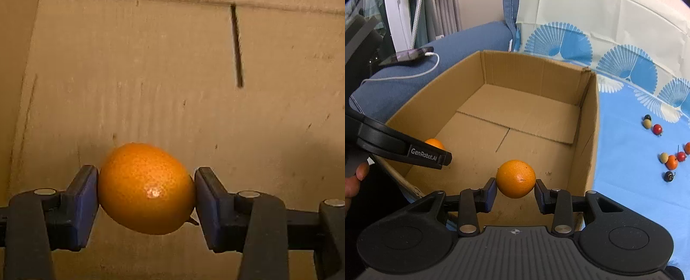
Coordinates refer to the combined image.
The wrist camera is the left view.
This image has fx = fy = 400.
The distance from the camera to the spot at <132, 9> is 9.9 in.
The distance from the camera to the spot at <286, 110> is 9.5 in.
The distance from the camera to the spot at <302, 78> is 9.8 in.
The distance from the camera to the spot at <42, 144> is 8.6 in.
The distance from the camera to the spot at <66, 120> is 8.8 in.
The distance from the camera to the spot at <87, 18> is 9.7 in.
